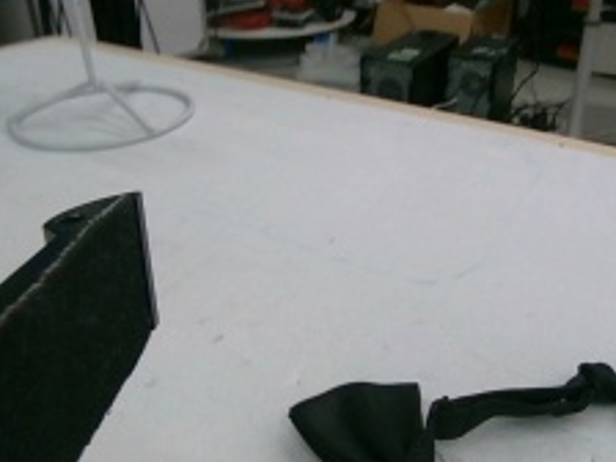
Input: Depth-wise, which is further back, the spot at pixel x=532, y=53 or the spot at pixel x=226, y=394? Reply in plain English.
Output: The spot at pixel x=532, y=53 is further away.
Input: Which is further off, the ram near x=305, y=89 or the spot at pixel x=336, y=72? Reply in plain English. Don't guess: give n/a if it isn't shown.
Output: n/a
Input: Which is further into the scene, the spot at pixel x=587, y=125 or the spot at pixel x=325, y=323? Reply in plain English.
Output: I think the spot at pixel x=587, y=125.
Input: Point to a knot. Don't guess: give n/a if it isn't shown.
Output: x=369, y=435
